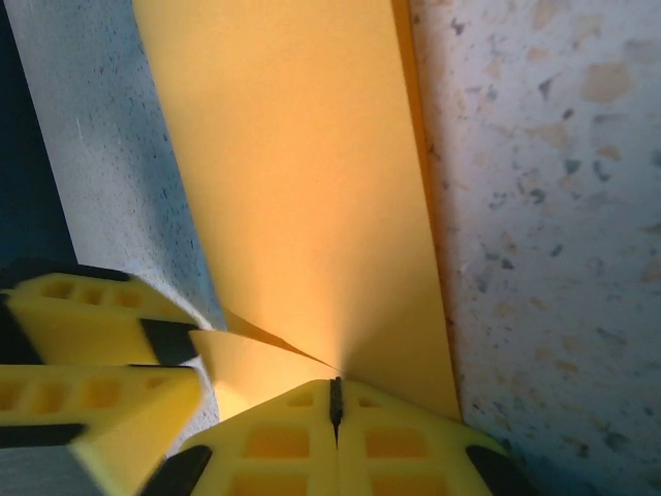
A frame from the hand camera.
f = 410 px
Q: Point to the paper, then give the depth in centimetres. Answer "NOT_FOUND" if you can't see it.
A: <310, 186>, 8.6 centimeters
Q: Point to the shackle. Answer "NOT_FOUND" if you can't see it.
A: NOT_FOUND
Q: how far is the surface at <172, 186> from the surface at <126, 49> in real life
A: 6.2 centimeters
